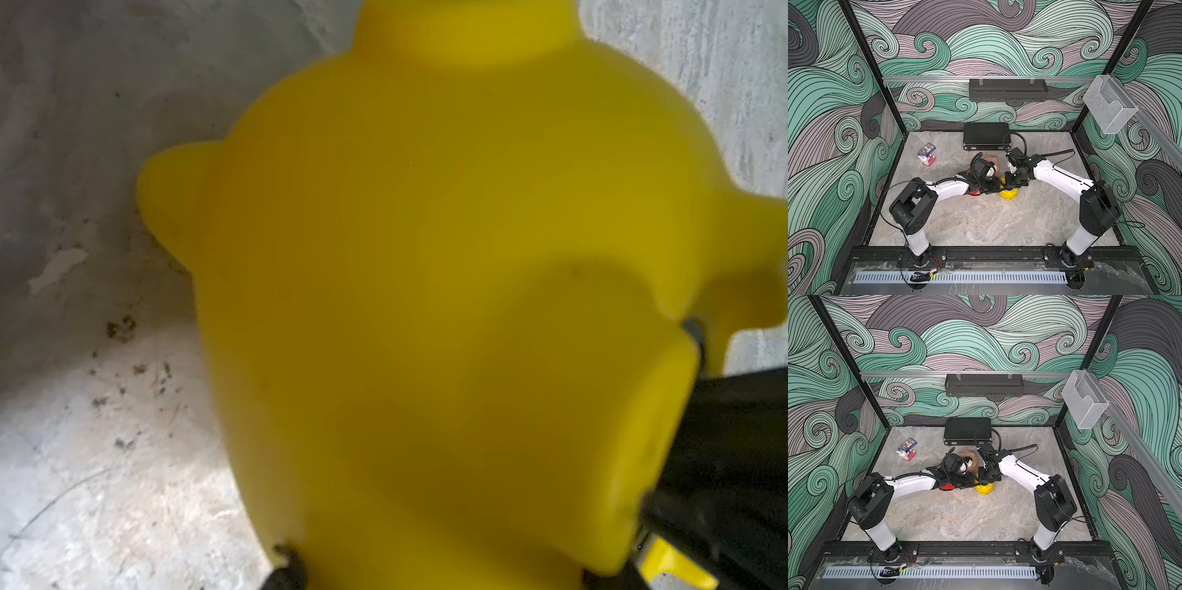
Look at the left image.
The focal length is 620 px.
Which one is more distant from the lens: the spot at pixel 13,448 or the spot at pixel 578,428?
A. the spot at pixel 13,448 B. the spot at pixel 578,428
A. the spot at pixel 13,448
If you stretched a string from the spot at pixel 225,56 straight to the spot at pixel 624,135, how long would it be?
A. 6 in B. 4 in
B. 4 in
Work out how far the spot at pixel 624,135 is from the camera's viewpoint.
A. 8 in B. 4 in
B. 4 in
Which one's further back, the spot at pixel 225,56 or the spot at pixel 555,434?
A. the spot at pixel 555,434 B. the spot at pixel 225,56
B. the spot at pixel 225,56
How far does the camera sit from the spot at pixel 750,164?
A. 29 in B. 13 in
B. 13 in
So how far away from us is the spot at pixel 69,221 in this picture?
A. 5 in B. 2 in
A. 5 in
